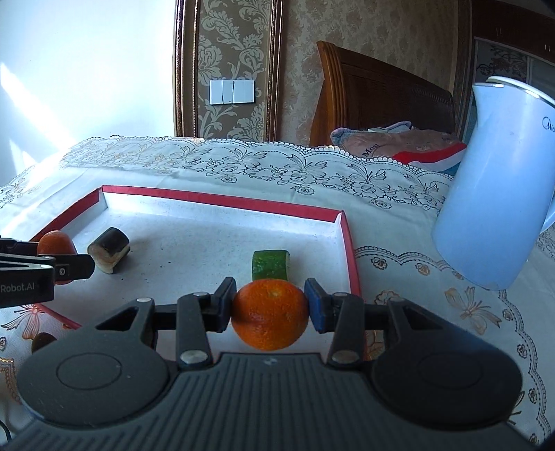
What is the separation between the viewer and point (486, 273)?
0.705ft

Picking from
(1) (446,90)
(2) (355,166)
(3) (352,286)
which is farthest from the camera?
(1) (446,90)

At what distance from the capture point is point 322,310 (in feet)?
0.32

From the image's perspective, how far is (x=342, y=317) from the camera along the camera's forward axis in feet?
0.25

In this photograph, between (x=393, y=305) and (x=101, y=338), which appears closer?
(x=101, y=338)

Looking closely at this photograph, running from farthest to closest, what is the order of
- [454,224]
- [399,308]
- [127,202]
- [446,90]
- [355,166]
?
[446,90] → [355,166] → [127,202] → [454,224] → [399,308]

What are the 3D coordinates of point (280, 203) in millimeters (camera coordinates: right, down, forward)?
(12, -17, 279)

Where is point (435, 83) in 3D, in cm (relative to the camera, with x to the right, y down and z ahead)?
(140.4, -114.9, 163.6)

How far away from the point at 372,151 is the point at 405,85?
0.83m

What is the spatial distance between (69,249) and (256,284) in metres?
0.15

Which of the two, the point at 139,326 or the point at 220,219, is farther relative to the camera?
the point at 220,219

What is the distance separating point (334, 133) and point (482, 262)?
91.8 cm

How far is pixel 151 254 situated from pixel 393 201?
352mm

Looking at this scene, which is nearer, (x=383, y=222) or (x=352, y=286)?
(x=352, y=286)

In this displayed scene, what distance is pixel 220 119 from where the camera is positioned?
884 millimetres

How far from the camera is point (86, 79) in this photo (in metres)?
0.61

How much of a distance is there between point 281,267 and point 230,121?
82.8 cm

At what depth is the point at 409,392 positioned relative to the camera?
0.131 feet

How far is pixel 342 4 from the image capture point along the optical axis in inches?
35.95

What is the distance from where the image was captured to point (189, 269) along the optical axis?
0.758 feet

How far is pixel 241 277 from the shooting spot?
0.743 ft

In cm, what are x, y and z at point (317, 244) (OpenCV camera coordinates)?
(5.1, 2.6, 27.1)

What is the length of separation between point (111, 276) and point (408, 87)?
1.77 m
